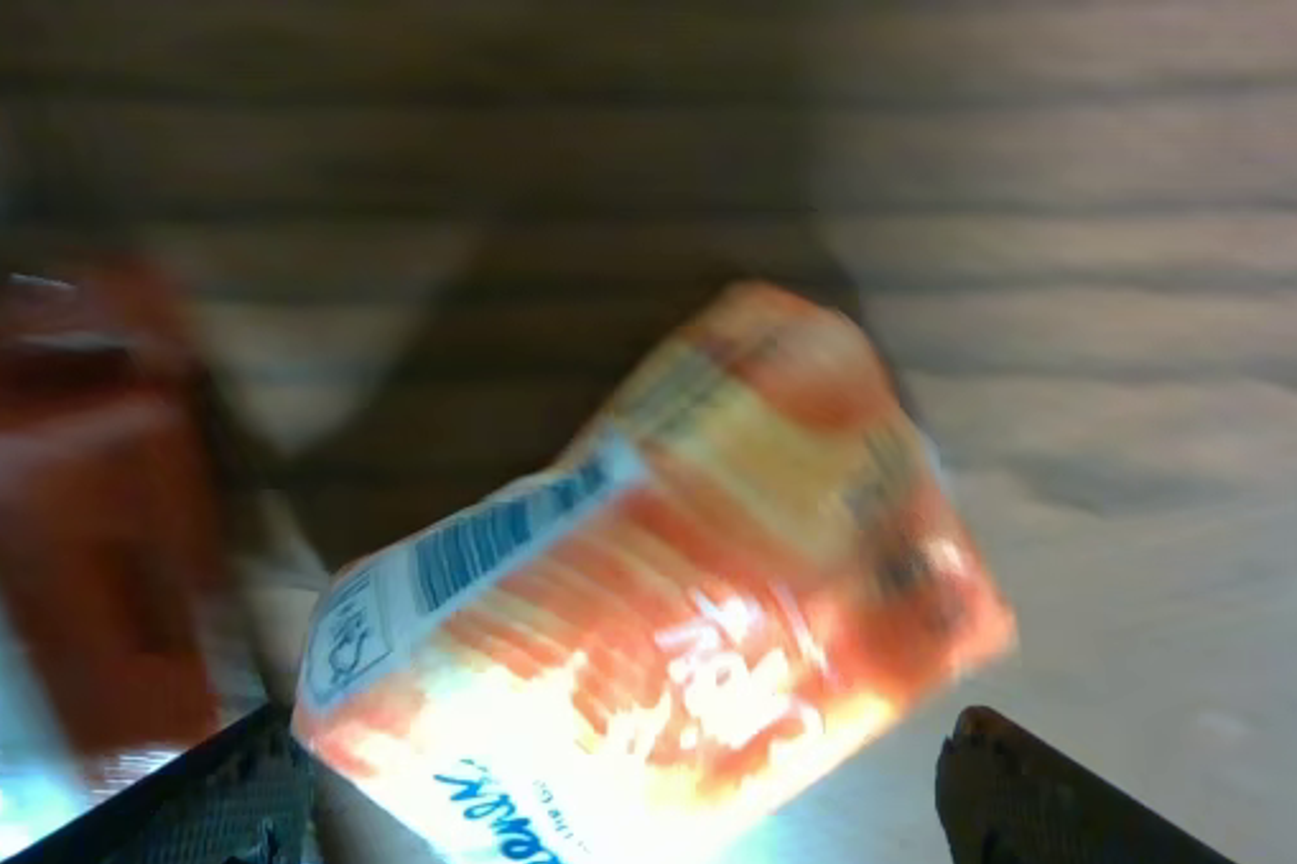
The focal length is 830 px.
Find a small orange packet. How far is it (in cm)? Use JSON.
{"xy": [628, 648], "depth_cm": 8.3}
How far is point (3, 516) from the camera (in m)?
0.08
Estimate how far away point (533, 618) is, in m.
0.08
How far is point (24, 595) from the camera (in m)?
0.08
